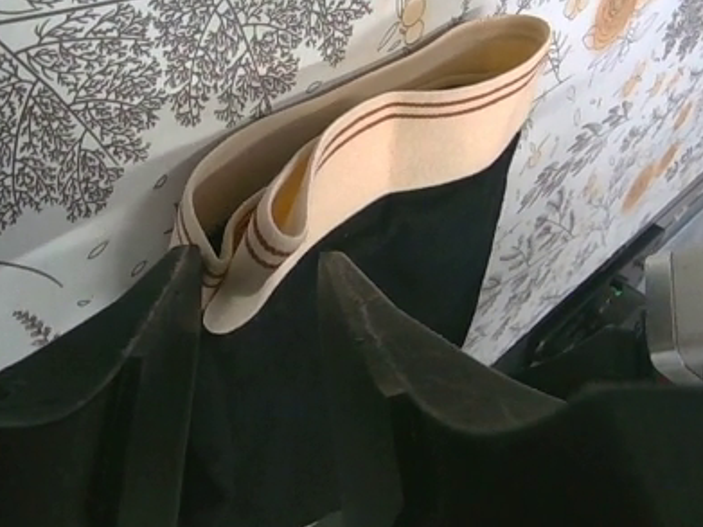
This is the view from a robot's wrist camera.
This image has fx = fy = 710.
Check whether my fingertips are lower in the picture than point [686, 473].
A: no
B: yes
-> A
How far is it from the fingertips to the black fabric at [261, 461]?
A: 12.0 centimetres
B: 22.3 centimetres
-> A
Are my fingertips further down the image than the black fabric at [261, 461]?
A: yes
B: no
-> B
